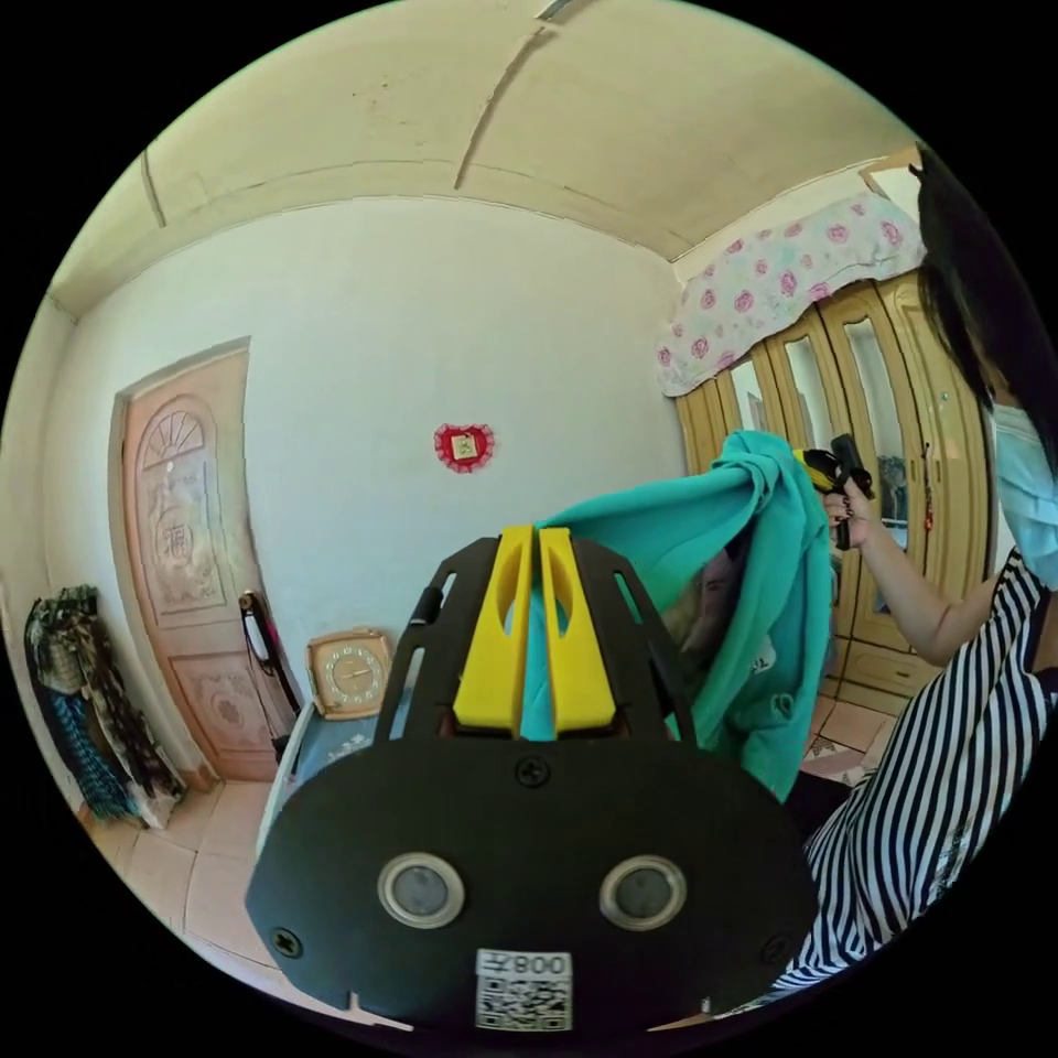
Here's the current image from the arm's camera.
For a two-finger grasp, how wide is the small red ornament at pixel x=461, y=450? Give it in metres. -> around 0.280 metres
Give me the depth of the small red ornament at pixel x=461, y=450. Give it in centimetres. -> around 140.6 centimetres
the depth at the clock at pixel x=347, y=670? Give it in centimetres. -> around 118.3 centimetres
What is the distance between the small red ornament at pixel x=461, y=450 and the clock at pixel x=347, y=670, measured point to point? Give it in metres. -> around 1.157 metres
